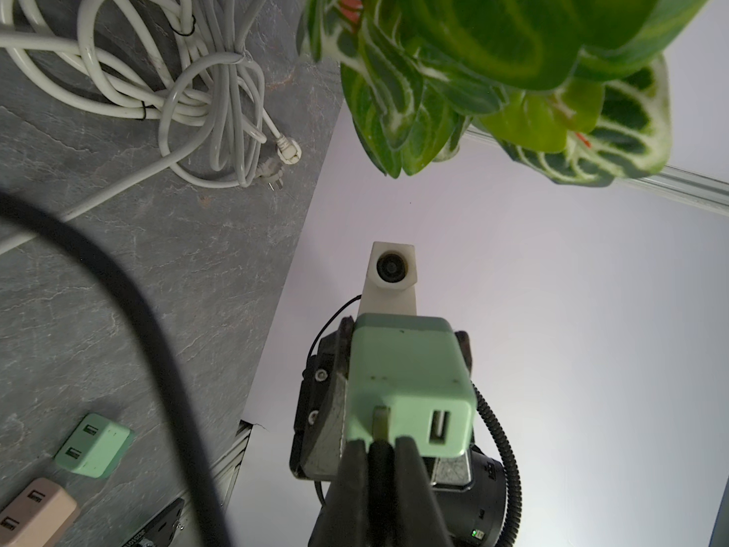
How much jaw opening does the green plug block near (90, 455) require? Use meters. About 0.047m across.
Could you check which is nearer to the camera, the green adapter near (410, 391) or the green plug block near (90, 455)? Should be the green adapter.
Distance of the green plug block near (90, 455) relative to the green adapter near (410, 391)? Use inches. Around 12.9in, point to point.
